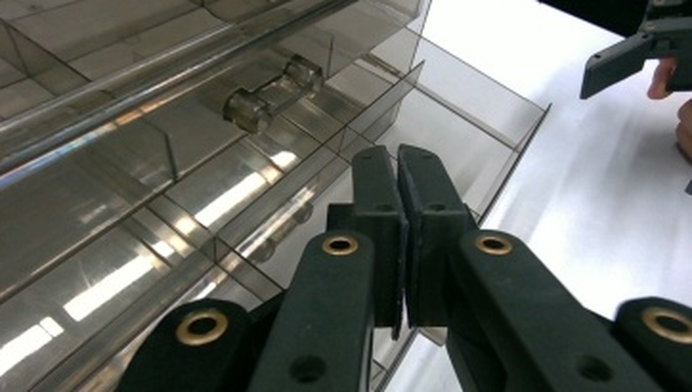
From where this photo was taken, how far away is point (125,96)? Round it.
4 in
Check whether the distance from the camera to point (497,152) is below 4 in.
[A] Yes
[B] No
B
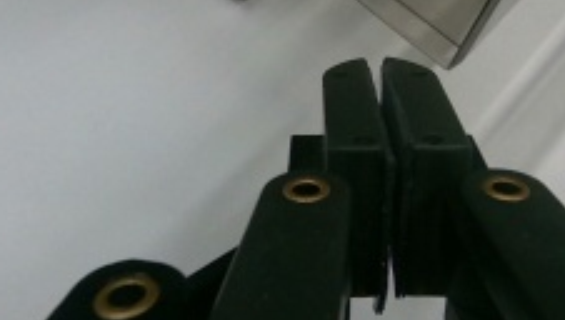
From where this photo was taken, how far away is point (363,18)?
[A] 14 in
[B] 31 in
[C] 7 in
C
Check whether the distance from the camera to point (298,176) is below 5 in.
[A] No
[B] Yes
B
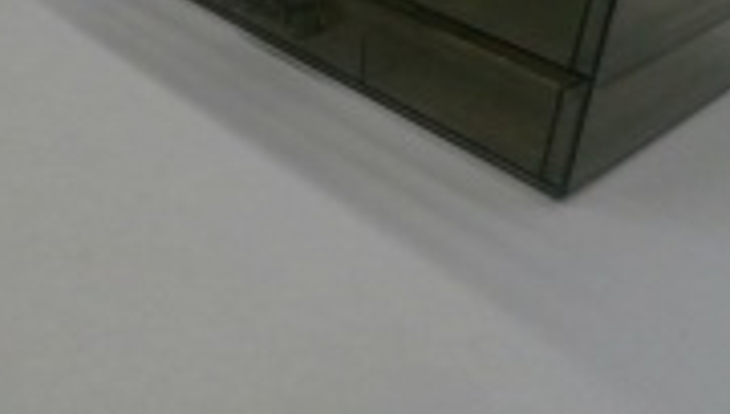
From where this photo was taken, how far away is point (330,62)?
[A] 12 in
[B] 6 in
A
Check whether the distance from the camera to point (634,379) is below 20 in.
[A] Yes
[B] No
A
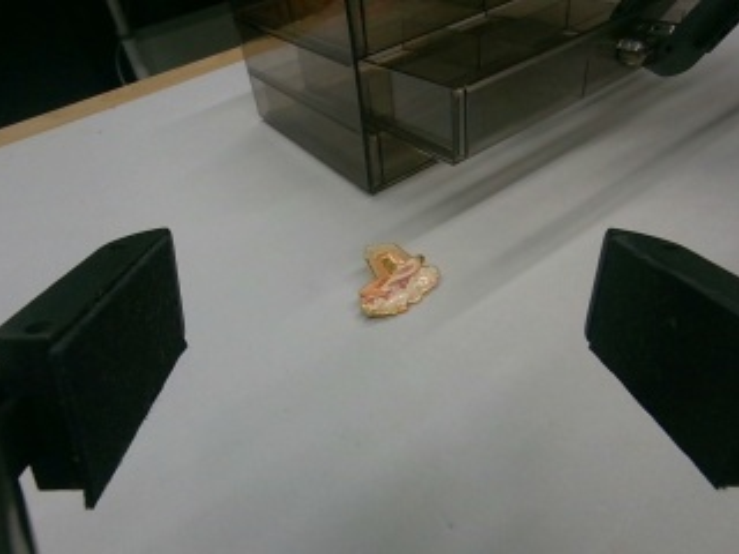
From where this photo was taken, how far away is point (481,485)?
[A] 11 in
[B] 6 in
B
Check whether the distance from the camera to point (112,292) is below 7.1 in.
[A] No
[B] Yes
B
